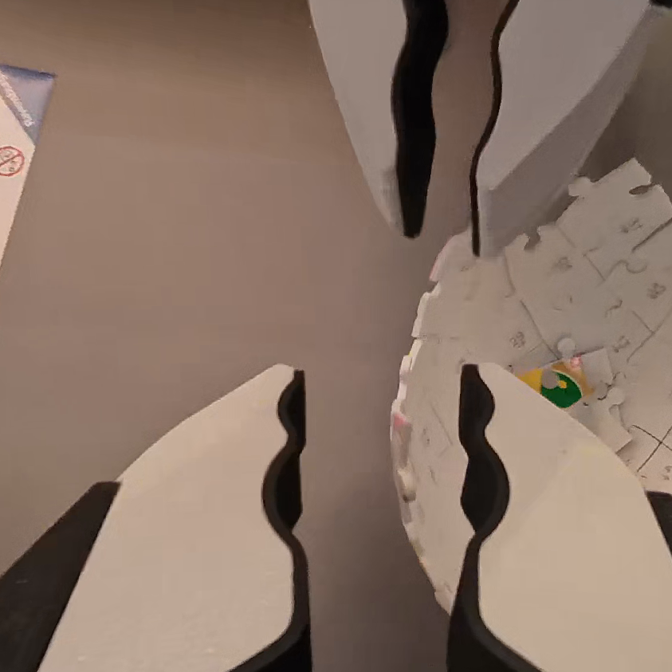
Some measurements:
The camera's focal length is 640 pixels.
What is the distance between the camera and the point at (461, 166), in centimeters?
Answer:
24.1 centimetres
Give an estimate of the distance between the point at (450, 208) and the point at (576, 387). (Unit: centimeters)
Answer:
8.4 centimetres
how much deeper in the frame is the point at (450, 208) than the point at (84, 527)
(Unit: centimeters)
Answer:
15.1 centimetres
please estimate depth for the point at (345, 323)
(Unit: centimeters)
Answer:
22.7 centimetres
